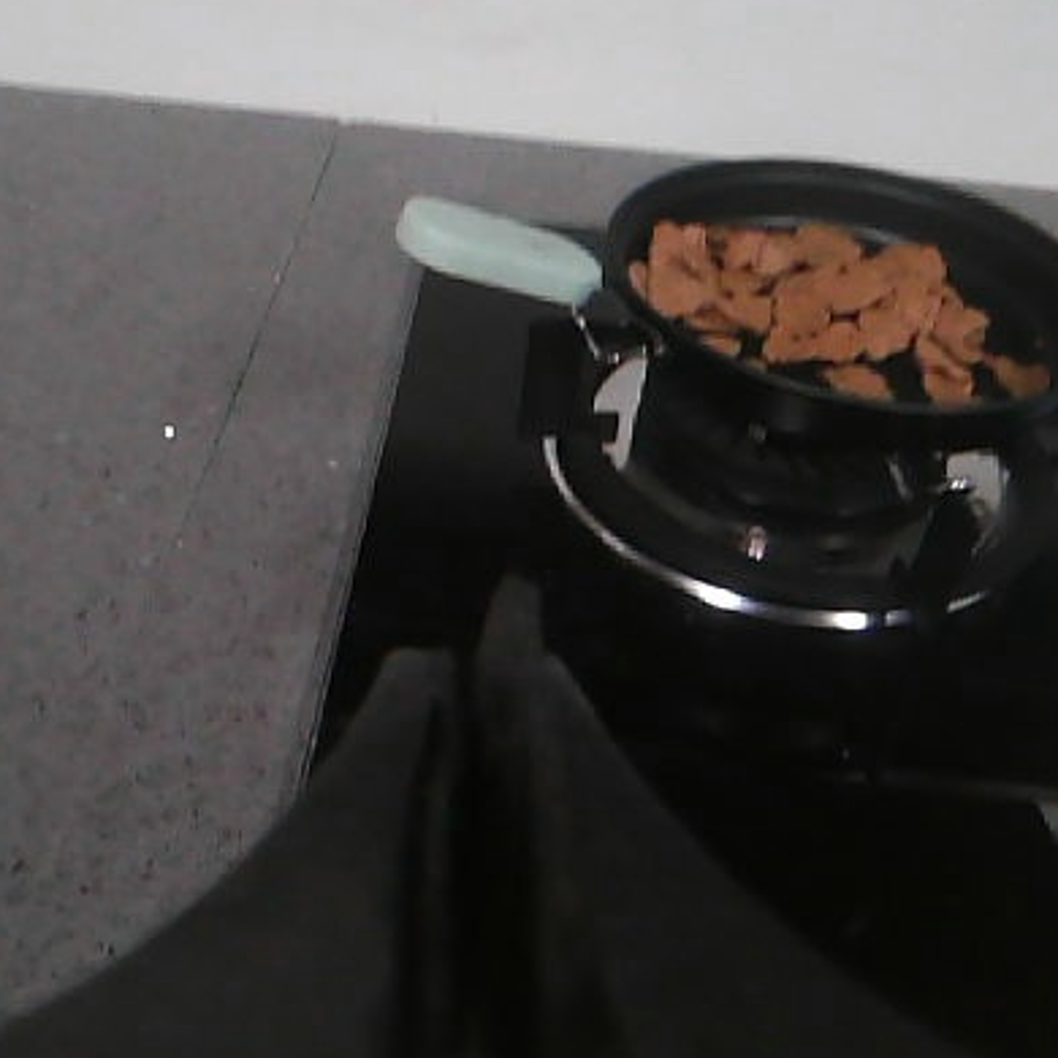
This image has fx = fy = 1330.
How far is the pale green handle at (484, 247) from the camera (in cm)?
38.9
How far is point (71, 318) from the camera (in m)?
0.54
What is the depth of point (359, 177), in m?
0.66
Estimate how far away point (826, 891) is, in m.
0.35
